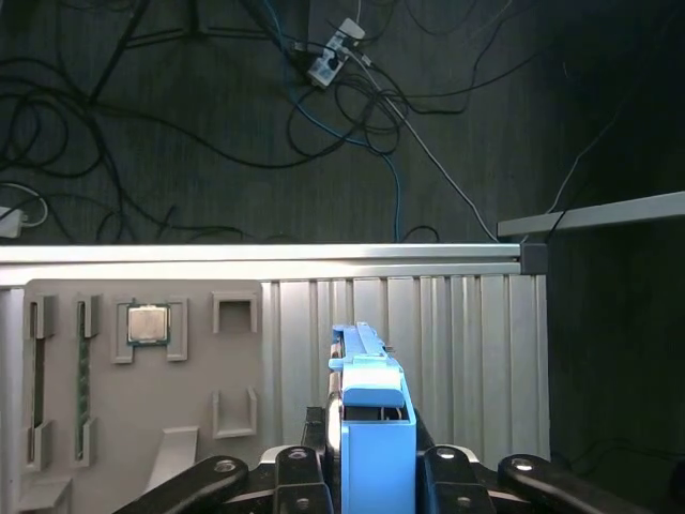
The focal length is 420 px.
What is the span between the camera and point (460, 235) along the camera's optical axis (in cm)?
136.7

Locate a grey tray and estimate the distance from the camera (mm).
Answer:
[198,379], 401 mm

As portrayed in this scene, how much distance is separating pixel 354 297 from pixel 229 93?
955 millimetres

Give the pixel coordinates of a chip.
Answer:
[148,324]

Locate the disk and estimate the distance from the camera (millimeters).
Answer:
(369,379), 126 millimeters

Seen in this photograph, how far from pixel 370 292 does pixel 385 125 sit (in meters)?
0.966

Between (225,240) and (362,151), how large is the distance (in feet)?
1.590

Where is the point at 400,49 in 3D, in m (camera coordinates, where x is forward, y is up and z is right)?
(1.318, 0.663, 0.181)

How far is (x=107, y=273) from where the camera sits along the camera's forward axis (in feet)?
1.276

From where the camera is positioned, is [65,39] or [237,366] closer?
[237,366]

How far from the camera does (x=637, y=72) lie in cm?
154.1

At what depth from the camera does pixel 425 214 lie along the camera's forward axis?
1.336m

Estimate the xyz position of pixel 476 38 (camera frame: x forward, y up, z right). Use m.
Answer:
(1.383, 0.737, 0.441)

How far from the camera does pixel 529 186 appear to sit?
4.680 ft

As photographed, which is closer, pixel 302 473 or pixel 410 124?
pixel 302 473

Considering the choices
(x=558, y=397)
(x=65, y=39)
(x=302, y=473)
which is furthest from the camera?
(x=558, y=397)

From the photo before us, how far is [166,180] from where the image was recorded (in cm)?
114.4

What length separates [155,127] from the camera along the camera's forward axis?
1.138 metres

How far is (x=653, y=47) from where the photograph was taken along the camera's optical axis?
5.132 ft

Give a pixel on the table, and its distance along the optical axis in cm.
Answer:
(460, 322), 48.4 cm

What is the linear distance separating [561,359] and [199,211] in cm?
130.4
